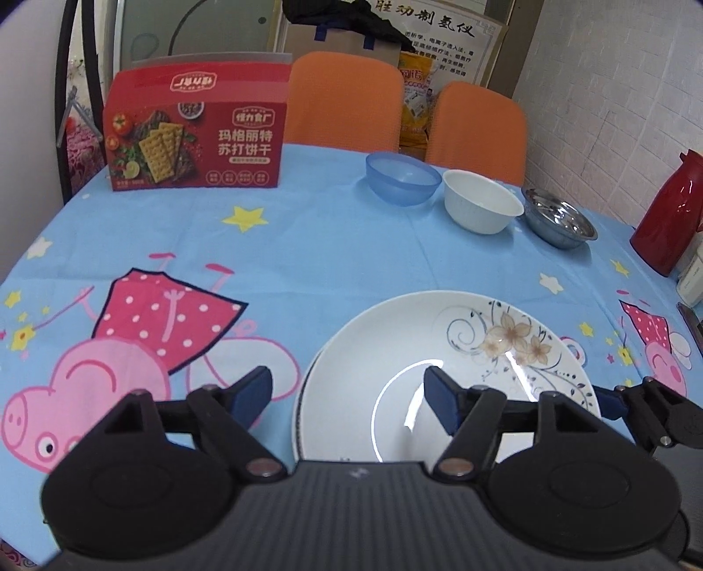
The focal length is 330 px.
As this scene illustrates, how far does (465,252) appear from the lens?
355mm

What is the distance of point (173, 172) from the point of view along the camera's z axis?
323 mm

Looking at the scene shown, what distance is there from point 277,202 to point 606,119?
1.024 metres

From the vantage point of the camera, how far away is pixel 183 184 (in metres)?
0.338

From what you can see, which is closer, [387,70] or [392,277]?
[392,277]

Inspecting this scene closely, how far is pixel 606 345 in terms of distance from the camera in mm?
293

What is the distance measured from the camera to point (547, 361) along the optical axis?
0.179 m

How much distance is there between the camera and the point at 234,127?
0.308 m

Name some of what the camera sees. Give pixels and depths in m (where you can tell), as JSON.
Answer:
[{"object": "blue bowl", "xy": [402, 178]}, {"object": "steel bowl", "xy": [558, 222]}, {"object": "white bowl", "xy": [481, 207]}, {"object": "red cracker box", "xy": [198, 132], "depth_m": 0.299}, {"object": "red thermos", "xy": [672, 215]}]

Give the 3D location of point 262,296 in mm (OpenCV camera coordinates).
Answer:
(-78, 3, 248)

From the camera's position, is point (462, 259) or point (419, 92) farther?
point (419, 92)

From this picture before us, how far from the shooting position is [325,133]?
2.738 feet

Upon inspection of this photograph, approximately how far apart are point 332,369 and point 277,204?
0.821 feet

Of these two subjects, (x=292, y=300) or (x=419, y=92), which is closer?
(x=292, y=300)

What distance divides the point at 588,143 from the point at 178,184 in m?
1.121

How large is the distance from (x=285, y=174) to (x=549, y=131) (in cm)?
109.1

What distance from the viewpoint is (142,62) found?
0.875ft

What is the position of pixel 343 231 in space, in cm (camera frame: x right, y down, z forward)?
(-2.0, -6.2, 33.2)
